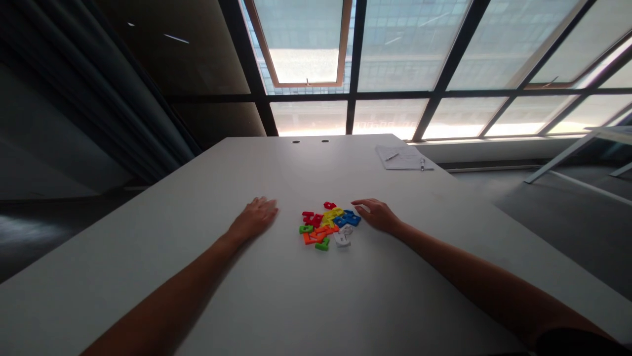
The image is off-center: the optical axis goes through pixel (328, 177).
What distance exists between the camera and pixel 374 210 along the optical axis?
0.407 meters

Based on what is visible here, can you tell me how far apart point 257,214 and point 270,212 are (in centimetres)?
3.5

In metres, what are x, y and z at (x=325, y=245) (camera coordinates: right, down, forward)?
(-0.008, 0.218, 0.373)

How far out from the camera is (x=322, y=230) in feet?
1.353

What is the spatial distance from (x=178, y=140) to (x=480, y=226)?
7.264 ft

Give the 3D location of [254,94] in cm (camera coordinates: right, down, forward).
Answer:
(-64.6, -95.7, 133.9)

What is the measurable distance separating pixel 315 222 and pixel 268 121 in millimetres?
1527

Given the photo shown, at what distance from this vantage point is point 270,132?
1.658 meters

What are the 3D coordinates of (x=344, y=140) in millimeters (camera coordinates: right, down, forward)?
(105, -331, 1043)

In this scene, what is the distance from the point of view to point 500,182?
1.767 metres

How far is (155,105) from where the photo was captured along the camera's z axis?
1.242 metres

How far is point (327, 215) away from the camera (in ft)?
1.496

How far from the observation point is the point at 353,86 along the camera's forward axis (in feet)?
4.397

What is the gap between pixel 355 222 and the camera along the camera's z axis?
433 mm

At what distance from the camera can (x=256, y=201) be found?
0.493 m
